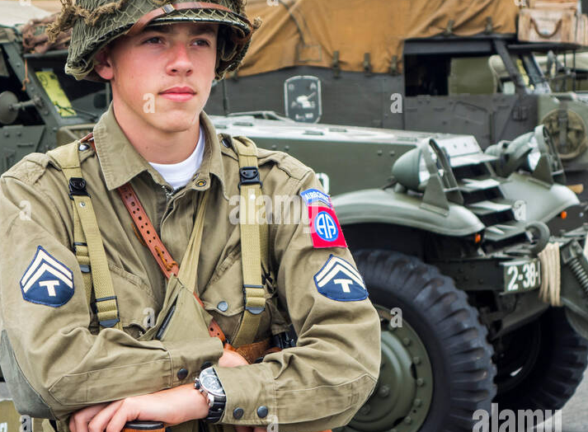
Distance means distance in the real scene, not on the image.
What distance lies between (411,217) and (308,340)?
3732 mm

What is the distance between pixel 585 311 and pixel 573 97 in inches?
153

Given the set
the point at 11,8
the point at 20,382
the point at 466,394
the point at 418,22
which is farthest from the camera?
the point at 418,22

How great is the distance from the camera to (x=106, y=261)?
1.98 metres

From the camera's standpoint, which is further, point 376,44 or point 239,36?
point 376,44

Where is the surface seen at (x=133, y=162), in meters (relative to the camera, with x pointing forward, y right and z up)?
(2.07, -0.25, 0.08)

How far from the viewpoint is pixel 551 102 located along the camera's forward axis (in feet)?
30.2

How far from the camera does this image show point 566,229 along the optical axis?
7109 millimetres

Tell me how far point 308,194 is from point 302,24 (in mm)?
7542

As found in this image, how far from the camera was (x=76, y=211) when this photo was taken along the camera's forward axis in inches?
79.0

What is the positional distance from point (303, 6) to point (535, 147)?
9.45ft

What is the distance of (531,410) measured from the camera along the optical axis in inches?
262

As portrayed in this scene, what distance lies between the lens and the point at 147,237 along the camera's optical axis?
2038 millimetres

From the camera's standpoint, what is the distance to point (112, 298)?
1.96 m

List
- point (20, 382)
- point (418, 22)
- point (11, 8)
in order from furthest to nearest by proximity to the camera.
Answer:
point (418, 22), point (11, 8), point (20, 382)

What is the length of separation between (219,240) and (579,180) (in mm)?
7984

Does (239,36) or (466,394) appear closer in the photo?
(239,36)

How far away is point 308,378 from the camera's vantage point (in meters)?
1.95

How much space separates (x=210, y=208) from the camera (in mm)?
2099

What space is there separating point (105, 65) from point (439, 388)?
3659mm

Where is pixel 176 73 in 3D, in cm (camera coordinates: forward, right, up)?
(201, -18, 22)

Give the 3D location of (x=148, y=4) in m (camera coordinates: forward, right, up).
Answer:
(1.99, -0.22, 0.32)
